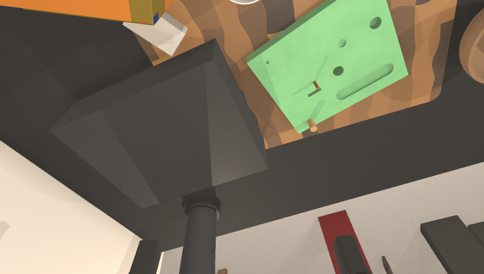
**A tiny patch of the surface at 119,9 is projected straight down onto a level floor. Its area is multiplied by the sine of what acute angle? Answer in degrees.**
around 90 degrees

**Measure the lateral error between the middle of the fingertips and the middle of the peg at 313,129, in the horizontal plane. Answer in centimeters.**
around 18.4 centimetres

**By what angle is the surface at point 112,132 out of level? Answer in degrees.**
around 0 degrees

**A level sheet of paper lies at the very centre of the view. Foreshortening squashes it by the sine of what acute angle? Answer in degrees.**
around 51 degrees

